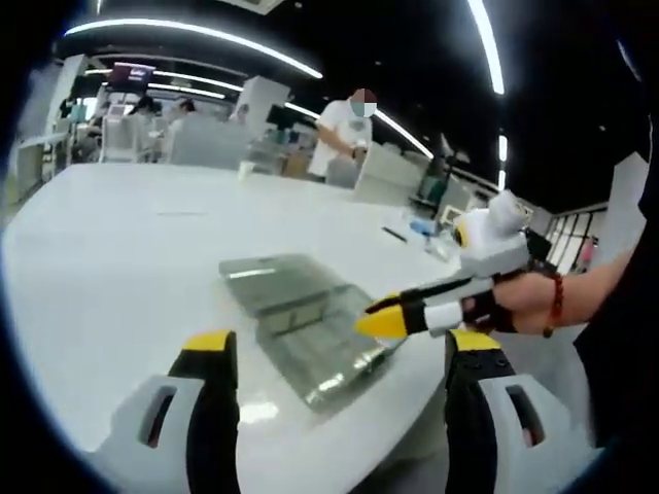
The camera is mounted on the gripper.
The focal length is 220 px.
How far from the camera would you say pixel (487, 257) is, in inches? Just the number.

6.4

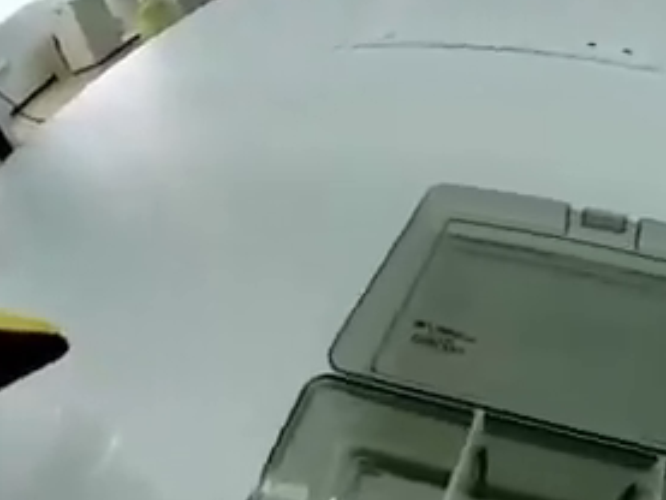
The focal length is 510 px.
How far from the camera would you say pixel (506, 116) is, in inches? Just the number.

13.1

